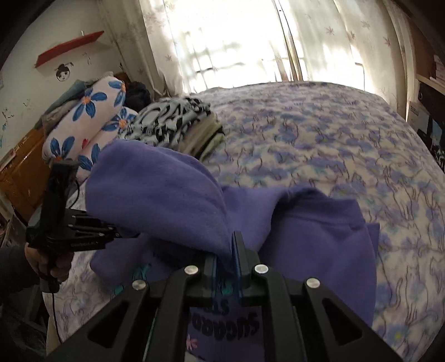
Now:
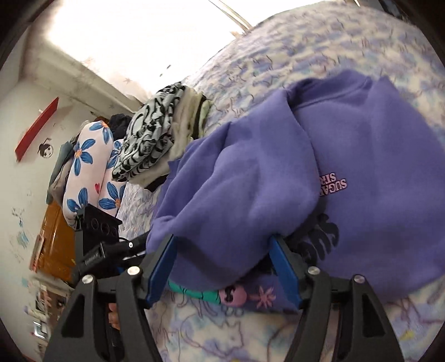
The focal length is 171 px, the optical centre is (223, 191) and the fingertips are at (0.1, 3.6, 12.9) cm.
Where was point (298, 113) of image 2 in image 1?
[286, 223]
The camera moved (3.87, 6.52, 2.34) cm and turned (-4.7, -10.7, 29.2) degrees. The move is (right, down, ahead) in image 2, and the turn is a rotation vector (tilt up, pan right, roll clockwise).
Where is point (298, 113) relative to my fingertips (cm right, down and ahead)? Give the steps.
Match in image 1: (286, 223)
Lens distortion: too large to triangulate
Depth ≈ 18.8 cm
Right of the camera ≈ 9.7 cm
Down from the camera ≈ -10.0 cm
From the fingertips = (right, down, depth) - fingertips = (9.7, -10.0, 18.8) - (0.1, 3.6, 12.9) = (9.6, -13.6, 5.9) cm
Would closing now pinch that exact spot? no
